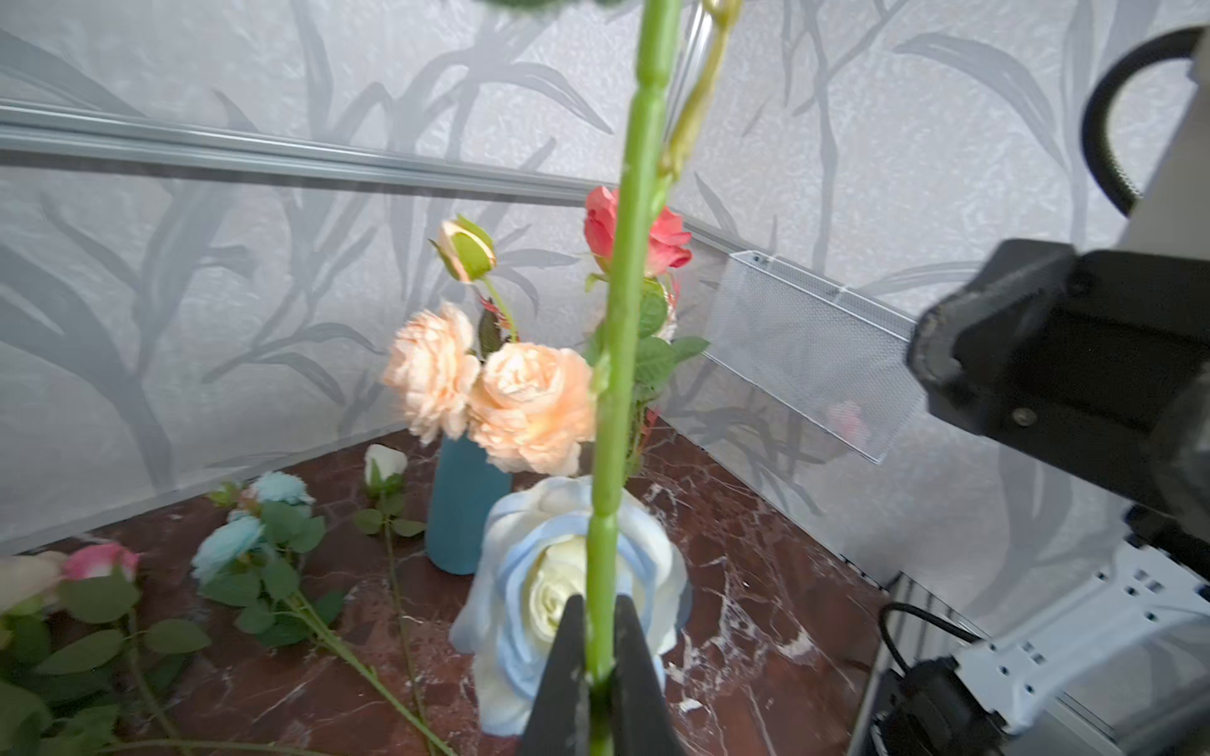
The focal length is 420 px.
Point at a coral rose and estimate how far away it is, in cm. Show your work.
Position in the image: (531, 397)
Endpoints: (528, 469), (537, 344)
Apparent size = √((537 − 528)² + (469 − 344)²) = 125 px
Actual size ≈ 6.3 cm
Depth = focal length × actual size ÷ apparent size = 420 × 6.3 ÷ 125 = 21.2 cm
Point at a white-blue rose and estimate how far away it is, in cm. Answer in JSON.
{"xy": [531, 562], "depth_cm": 14.2}
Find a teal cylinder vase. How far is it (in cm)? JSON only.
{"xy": [460, 499], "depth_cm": 47.8}
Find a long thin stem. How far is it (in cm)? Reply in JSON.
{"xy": [132, 618], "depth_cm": 39.3}
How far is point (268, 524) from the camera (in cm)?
46.8
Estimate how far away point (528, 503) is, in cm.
15.1
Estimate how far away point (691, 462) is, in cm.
84.3
